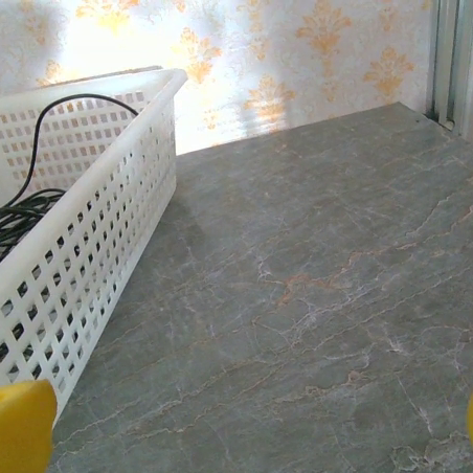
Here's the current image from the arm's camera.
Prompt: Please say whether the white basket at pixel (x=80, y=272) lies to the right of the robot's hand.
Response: No.

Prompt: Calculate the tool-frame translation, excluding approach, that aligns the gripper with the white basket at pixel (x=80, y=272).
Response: You'd move 93 millimetres to the left and 30 millimetres down.

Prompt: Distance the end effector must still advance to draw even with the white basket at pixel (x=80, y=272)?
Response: About 113 millimetres along the axis.

